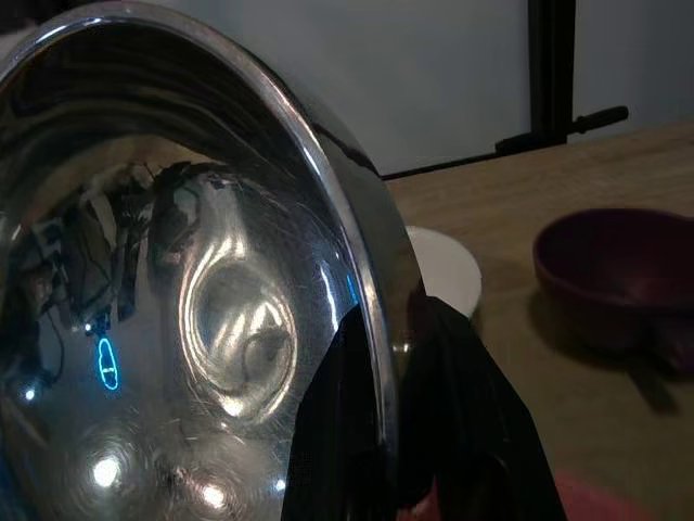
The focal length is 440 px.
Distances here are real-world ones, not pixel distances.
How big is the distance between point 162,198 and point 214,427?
76mm

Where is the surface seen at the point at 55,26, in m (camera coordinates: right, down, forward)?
(-0.065, -0.051, 0.098)

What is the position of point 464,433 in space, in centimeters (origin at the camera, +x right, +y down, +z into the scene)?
(1.7, 2.6, 6.3)

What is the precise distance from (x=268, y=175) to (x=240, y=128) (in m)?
0.014

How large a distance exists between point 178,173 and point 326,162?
9.1 centimetres

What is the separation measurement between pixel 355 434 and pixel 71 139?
134 mm

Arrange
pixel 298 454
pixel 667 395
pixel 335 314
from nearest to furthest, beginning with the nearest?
pixel 298 454 → pixel 335 314 → pixel 667 395

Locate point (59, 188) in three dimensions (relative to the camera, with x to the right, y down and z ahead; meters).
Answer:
(-0.100, -0.023, 0.151)

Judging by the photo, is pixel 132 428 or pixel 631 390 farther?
pixel 631 390

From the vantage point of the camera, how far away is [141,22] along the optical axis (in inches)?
3.27

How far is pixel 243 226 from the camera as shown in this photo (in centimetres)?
13.3

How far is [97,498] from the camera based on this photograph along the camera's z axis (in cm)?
14.8

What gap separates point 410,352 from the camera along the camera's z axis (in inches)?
2.83

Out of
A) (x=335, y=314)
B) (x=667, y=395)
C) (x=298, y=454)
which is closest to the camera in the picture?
(x=298, y=454)

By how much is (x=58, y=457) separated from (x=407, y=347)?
0.148m

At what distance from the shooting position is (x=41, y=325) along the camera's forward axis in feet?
0.523

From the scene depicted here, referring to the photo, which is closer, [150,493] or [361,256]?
[361,256]

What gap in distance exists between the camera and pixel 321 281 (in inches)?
4.71

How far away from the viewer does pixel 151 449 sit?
14.9cm

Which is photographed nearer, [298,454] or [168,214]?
[298,454]

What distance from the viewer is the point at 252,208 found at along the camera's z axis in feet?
0.425

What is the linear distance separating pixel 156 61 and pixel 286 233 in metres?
0.052

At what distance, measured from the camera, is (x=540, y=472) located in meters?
0.060
